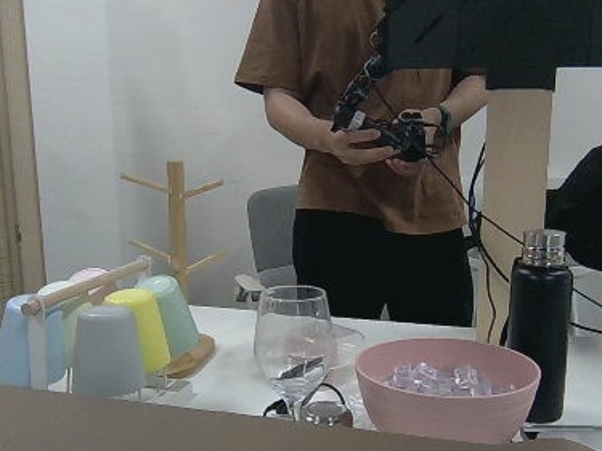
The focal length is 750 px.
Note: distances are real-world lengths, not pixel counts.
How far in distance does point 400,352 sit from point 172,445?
14.26 inches

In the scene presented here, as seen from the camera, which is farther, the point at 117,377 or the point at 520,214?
the point at 520,214

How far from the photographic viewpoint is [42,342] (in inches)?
30.18

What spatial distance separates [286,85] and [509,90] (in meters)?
0.605

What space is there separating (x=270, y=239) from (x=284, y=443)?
1.729m

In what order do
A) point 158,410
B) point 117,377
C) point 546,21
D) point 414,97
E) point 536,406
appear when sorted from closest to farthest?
point 158,410 → point 117,377 → point 536,406 → point 546,21 → point 414,97

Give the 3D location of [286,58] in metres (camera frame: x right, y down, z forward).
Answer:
(-0.030, -0.348, 1.594)

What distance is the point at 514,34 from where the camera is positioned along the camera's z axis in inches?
43.70

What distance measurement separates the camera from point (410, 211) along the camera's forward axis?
1573 mm

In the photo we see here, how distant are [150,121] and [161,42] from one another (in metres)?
0.277

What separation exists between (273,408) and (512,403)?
0.943 feet

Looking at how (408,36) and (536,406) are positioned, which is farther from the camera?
(408,36)

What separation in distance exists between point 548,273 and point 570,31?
0.420 meters

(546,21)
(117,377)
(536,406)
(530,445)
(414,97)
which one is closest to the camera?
(530,445)

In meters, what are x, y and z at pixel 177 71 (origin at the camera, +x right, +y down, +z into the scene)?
(-0.435, -0.541, 2.699)

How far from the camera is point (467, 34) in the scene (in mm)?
1132

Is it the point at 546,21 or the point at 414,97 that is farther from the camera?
the point at 414,97

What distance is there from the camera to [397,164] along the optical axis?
1.502 meters

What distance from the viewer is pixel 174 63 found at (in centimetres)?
269.9

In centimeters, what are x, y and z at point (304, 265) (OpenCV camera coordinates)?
(0.7, 9.0, 166.3)

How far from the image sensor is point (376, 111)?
60.79 inches

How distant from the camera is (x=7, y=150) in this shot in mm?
1997

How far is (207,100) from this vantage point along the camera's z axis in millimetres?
2686
